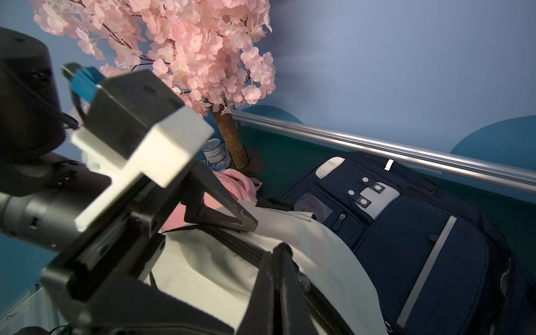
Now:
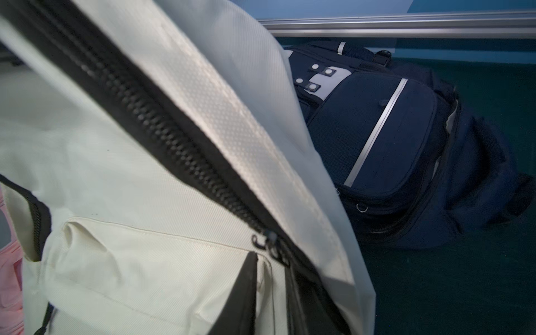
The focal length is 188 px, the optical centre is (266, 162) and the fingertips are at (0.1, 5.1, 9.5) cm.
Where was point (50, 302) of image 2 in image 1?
out of view
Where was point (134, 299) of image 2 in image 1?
out of view
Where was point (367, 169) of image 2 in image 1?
[418, 313]
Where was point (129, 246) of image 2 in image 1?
out of view
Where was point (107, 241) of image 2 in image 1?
out of view
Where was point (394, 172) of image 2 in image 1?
[448, 326]
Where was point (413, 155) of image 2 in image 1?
[466, 311]
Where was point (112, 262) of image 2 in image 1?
out of view
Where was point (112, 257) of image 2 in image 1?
out of view
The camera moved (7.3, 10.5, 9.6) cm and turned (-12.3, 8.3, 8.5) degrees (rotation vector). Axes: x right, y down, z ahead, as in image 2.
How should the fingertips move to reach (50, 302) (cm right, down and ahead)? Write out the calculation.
Match in image 1: out of view, so can't triangulate
Depth ≈ 18.0 cm
Right of the camera ≈ -20.7 cm
Down from the camera ≈ 12.6 cm
Offset = (right, down, depth) − fingertips = (-20.7, 12.6, 18.0) − (0.1, 5.1, 9.5) = (-20.8, 7.5, 8.5) cm
If I closed now, would that point be between the fingertips? no
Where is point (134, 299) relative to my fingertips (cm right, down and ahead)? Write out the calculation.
Match in image 1: out of view, so can't triangulate
Depth ≈ 16.3 cm
Right of the camera ≈ -11.5 cm
Down from the camera ≈ 11.2 cm
Offset = (right, down, depth) − fingertips = (-11.5, 11.2, 16.3) − (0.1, 5.1, 9.5) = (-11.6, 6.1, 6.8) cm
If I closed now, would that point be between the fingertips? no
